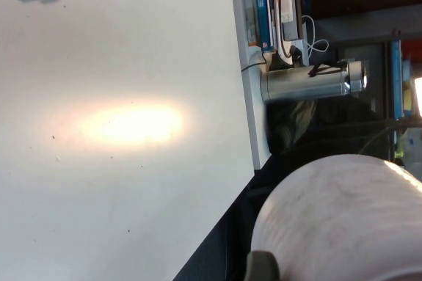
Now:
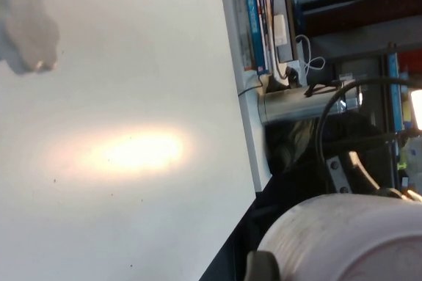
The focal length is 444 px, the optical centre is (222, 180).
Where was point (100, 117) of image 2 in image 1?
[103, 77]
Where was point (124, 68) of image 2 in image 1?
[128, 29]
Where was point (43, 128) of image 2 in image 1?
[45, 81]
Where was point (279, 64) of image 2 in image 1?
[284, 42]
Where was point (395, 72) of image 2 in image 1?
[398, 59]
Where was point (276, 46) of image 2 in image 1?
[282, 23]
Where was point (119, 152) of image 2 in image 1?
[120, 116]
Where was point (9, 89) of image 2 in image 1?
[11, 37]
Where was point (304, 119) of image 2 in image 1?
[307, 100]
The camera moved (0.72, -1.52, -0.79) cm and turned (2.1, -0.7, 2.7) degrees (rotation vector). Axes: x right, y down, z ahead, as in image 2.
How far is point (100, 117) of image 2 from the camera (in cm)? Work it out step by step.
Match in image 1: (103, 77)
Lens distortion: small
Without the rotation = (103, 77) rotated by (-2.1, 0.7, -2.7) degrees = (105, 100)
Shift in y = 100 - 117 = -17 px
Pixels from centre = 100 - 180 = -80 px
Depth = (focal length · move down - pixels from centre · move ahead) / shift = (444 · (-1.52) - (-80) · (-0.79)) / (-17) = (-674.88 - 63.2) / (-17) = -738.08 / (-17) = 43.4 cm
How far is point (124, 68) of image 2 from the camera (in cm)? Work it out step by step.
Match in image 1: (128, 29)
Lens distortion: small
Without the rotation = (128, 29) rotated by (-2.1, 0.7, -2.7) degrees = (128, 52)
Shift in y = 52 - 68 = -16 px
Pixels from centre = 52 - 180 = -128 px
Depth = (focal length · move down - pixels from centre · move ahead) / shift = (444 · (-1.52) - (-128) · (-0.79)) / (-16) = (-674.88 - 101.12) / (-16) = -776 / (-16) = 48.5 cm
